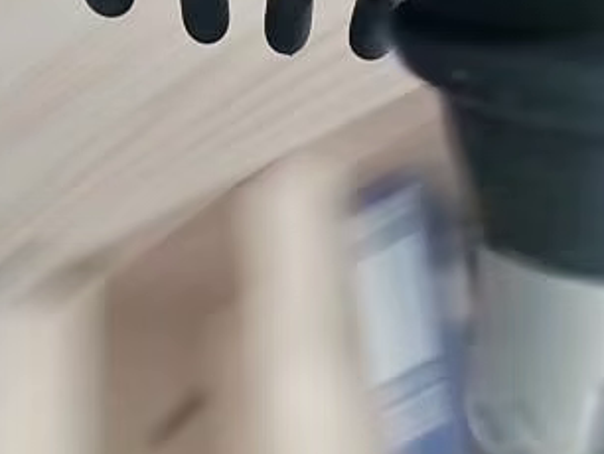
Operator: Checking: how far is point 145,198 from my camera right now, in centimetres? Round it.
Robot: Roughly 54 cm
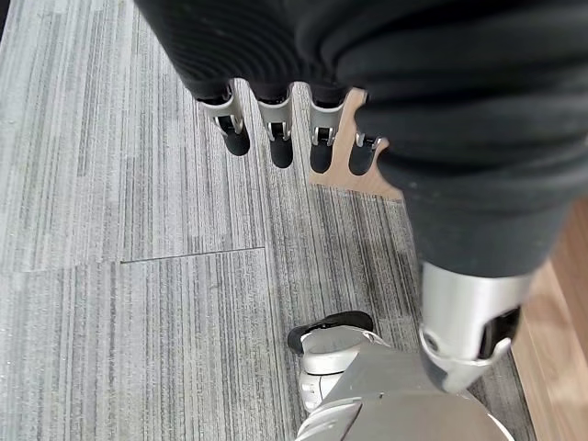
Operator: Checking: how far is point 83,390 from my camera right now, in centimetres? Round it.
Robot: Roughly 54 cm
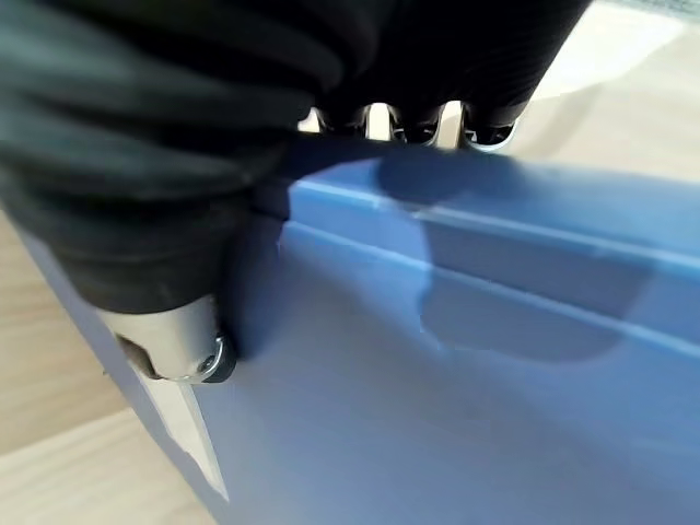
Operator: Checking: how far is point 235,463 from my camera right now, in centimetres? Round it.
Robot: Roughly 15 cm
